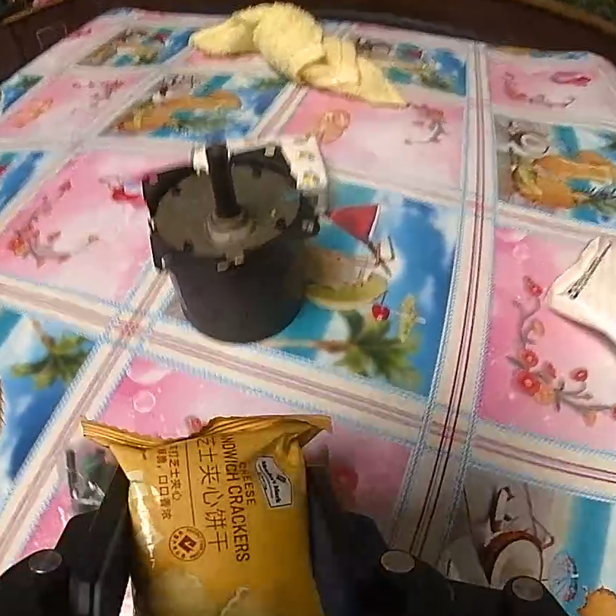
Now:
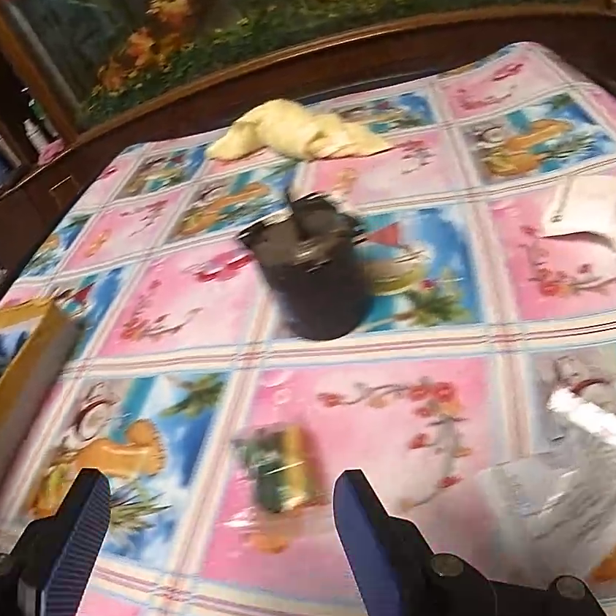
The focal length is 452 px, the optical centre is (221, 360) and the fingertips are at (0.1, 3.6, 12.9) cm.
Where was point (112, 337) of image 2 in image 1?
[0, 242]
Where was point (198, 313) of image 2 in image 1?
[94, 244]
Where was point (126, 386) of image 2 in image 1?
out of view
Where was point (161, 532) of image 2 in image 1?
out of view
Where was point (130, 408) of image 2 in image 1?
out of view
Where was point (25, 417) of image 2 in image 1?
out of view
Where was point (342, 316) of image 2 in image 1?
[250, 320]
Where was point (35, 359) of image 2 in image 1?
out of view
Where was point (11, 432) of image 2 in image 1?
out of view
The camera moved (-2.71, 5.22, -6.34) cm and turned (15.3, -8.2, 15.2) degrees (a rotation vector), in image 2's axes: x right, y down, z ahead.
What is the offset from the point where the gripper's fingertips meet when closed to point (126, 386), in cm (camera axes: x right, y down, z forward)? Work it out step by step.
Same point in image 1: out of view, so can't triangulate
Estimated depth ≈ 31.2 cm
Right of the camera = (x - centre x) × depth / focal length = (126 - 221) × 31.2 / 452 = -6.6 cm
Down from the camera = (y - centre y) × depth / focal length = (386 - 360) × 31.2 / 452 = 1.8 cm
Offset = (right, down, depth) - fingertips = (-6.6, 1.8, 31.2) - (0.1, 3.6, 12.9) = (-6.7, -1.8, 18.3) cm
Between the fingers? no
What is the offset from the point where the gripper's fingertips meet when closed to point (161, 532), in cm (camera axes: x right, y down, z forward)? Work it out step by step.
Same point in image 1: out of view, so can't triangulate
Estimated depth ≈ 21.8 cm
Right of the camera ≈ -3.1 cm
Down from the camera ≈ 8.8 cm
Offset = (right, down, depth) - fingertips = (-3.1, 8.8, 21.8) - (0.1, 3.6, 12.9) = (-3.2, 5.2, 8.9) cm
Between the fingers? no
